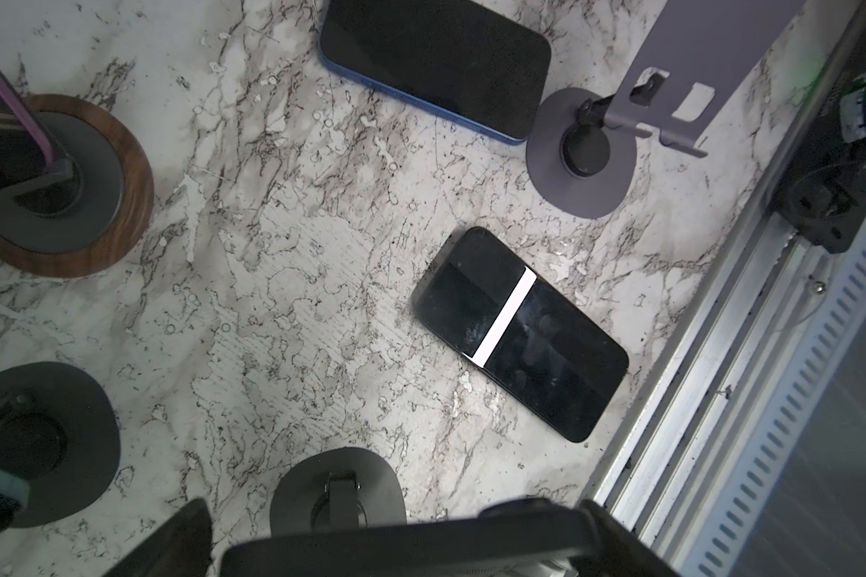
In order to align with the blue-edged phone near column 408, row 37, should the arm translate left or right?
right
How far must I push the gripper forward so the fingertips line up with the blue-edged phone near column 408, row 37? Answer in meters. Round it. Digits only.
0.21
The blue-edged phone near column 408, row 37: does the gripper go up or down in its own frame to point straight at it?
up
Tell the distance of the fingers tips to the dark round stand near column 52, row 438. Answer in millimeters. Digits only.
208
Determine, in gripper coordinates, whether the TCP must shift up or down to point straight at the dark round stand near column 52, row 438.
down
